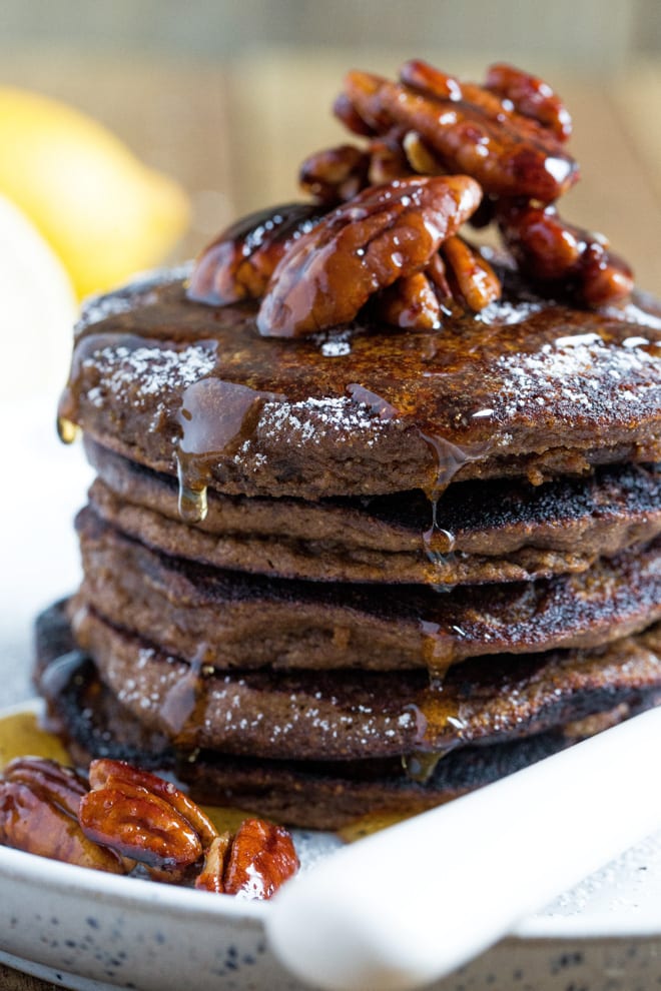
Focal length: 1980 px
**How long is the candied pecan seen at [467, 130], as best you can tell, in cm? Reply in plain English.**
Approximately 3.6 centimetres.

**Estimate the camera's range to the candied pecan seen at [467, 130]. [cm] Reply in plain English.**
I'd estimate 28.3 centimetres.

